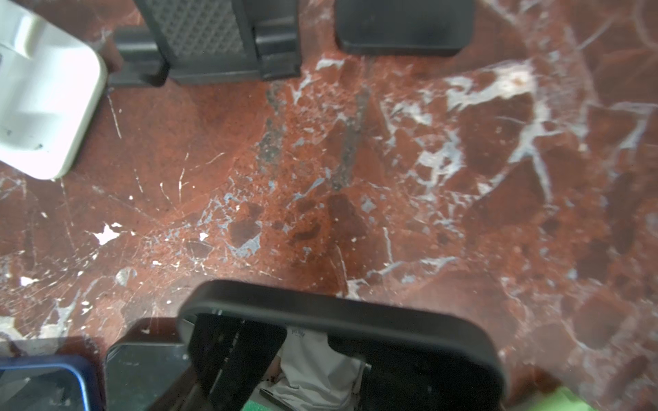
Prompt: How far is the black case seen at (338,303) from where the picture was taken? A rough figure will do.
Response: Approximately 47 millimeters.

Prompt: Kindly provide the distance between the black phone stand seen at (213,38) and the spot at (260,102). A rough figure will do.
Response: Approximately 38 millimeters.

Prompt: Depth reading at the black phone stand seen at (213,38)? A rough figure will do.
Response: Approximately 87 millimeters.

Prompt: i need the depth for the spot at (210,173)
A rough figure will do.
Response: Approximately 126 millimeters.

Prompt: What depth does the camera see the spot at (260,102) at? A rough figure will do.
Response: Approximately 124 millimeters.

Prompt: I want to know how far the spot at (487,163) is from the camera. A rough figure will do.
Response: Approximately 133 millimeters.

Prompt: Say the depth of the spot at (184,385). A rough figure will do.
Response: Approximately 61 millimeters.

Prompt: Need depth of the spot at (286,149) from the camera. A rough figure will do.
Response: Approximately 127 millimeters.

